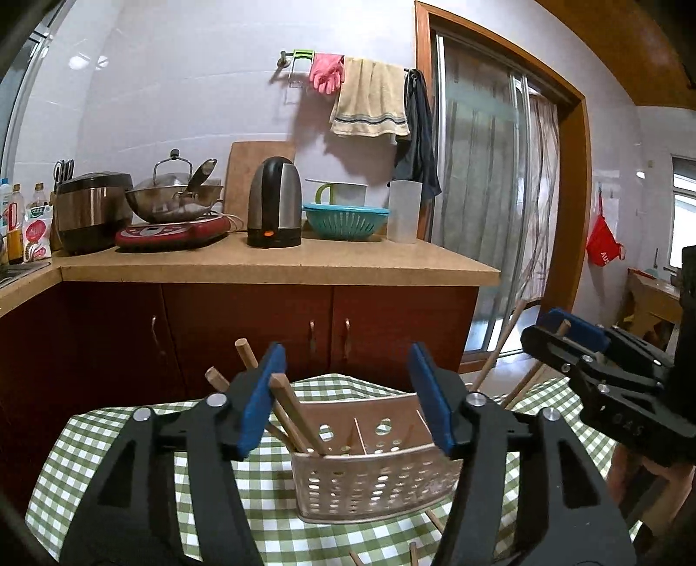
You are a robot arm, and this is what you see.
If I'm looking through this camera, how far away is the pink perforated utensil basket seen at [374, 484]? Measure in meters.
0.176 meters or so.
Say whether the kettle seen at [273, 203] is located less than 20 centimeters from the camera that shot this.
no
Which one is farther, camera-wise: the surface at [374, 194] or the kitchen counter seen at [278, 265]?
The farther one is the surface at [374, 194].
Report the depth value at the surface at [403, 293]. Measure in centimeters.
Close to 56.3 centimeters.
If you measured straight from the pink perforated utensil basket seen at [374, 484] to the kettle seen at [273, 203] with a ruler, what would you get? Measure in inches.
They're about 22.9 inches apart.
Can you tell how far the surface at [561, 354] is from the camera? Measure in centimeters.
The camera is 11.2 centimeters from the surface at [561, 354].
